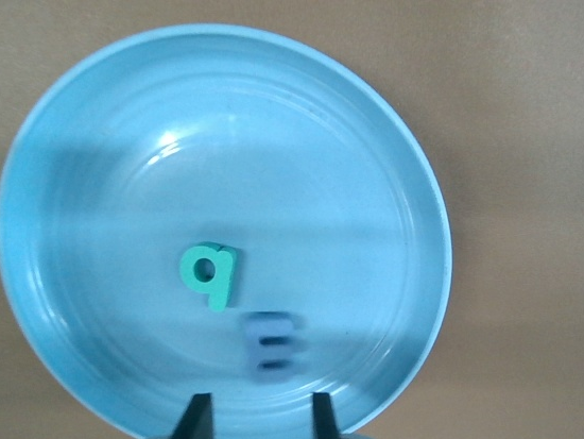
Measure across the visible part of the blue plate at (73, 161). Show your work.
Physical span ≈ 19.5 cm
Edge pixels: (0, 179), (447, 302)
Span in the image = √((447 - 0)² + (302 - 179)²) = 464 px
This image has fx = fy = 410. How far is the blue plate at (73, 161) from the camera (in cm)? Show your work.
Depth = focal length · physical span / span in the image = 410 · 19.5 / 464 = 17.2 cm
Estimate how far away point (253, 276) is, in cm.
19.9
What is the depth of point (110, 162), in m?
0.182
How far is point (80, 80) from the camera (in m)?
0.158
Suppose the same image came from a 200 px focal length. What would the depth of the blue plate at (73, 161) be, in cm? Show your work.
Depth = focal length · physical span / span in the image = 200 · 19.5 / 464 = 8.4 cm
